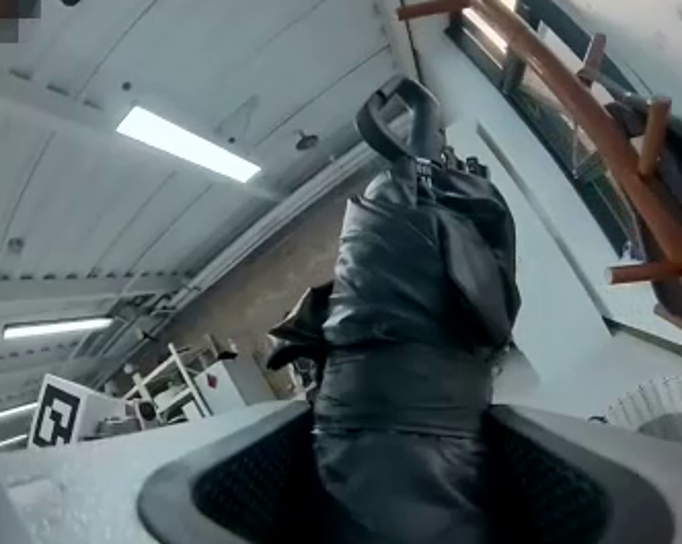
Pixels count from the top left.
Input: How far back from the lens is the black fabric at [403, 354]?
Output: 10 cm
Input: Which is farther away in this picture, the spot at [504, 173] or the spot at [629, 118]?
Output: the spot at [504, 173]
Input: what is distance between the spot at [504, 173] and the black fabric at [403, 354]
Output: 220 cm
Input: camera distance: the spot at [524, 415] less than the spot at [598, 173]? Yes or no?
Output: yes
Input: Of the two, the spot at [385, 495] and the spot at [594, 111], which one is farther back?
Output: the spot at [594, 111]
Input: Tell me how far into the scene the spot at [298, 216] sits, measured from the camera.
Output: 367 cm
